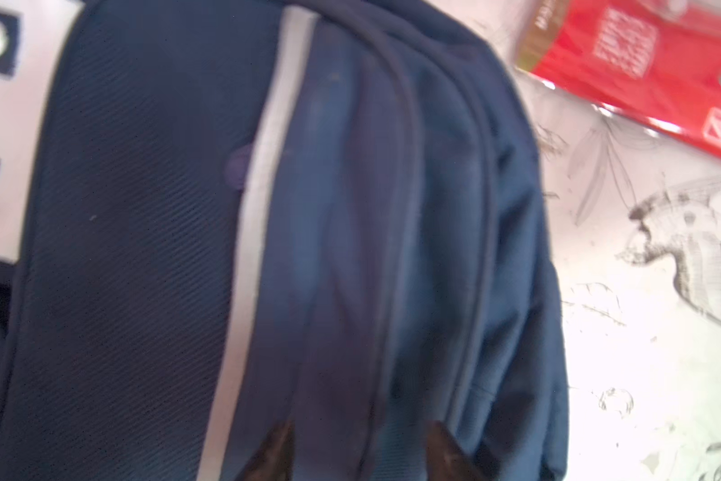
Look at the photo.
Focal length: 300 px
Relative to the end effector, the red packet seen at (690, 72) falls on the right.
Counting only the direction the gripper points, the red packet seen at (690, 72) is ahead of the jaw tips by 6.2 in.
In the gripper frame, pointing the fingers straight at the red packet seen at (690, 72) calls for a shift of 8.4 in right and 4.1 in up.
